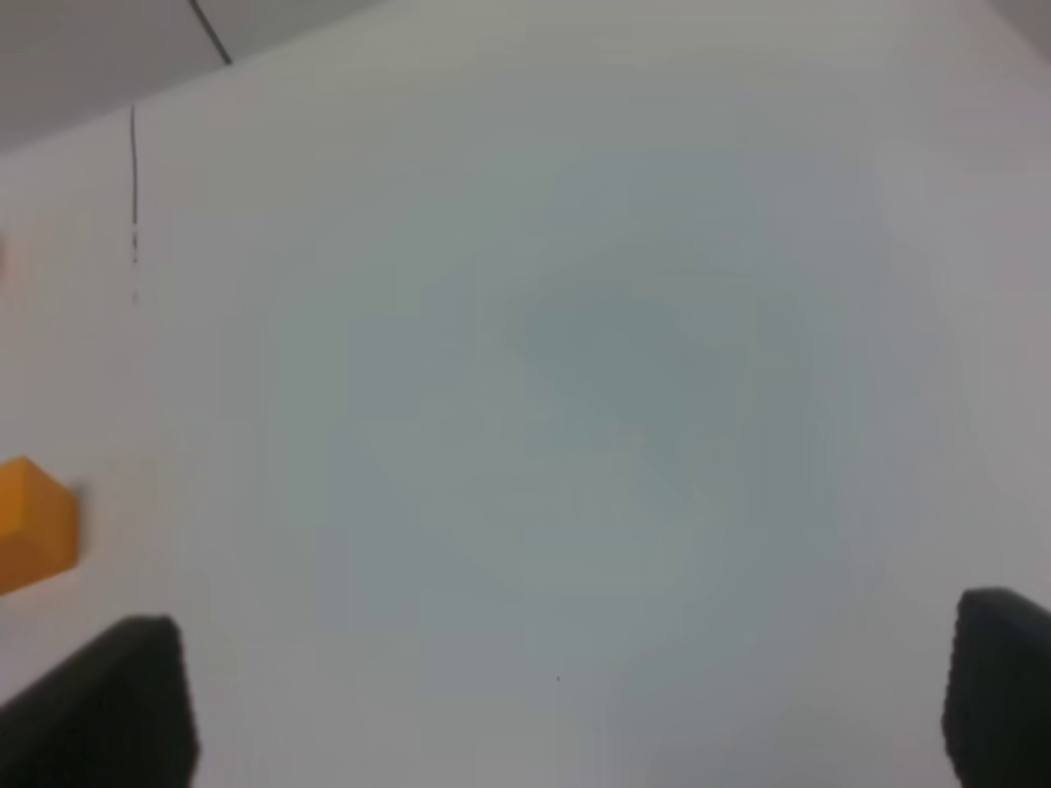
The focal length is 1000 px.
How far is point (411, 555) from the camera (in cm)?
36.8
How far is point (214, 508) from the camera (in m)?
0.389
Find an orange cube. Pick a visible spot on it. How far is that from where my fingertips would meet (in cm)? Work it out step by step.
Where the fingertips would meet: at (549, 644), depth ≈ 12.0 cm
Orange cube: at (38, 508), depth ≈ 38.3 cm
Forward = object depth − fingertip depth = 38.3 − 12.0 = 26.3 cm
Right of the fingertips ≈ -18.8 cm
Down from the fingertips ≈ 1.3 cm
Straight-line distance = √(forward² + right² + down²) = √(26.3² + (-18.8)² + 1.3²) = 32.4 cm
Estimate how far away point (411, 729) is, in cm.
32.6
